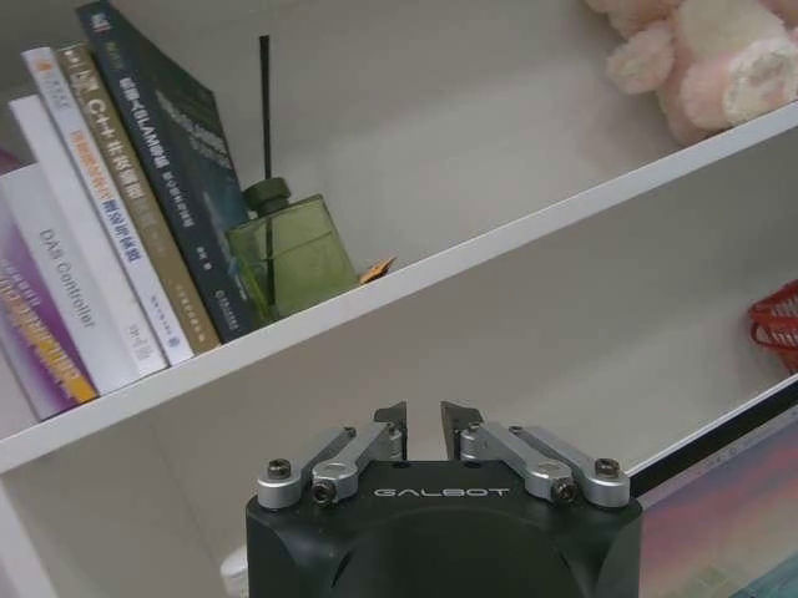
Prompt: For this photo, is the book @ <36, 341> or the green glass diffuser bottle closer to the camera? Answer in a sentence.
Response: The book @ <36, 341> and the green glass diffuser bottle differ in depth, and the closer of them is the book.

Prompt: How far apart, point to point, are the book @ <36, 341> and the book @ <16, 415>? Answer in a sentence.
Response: The vector from the book @ <36, 341> to the book @ <16, 415> has a length of 5.0 centimeters.

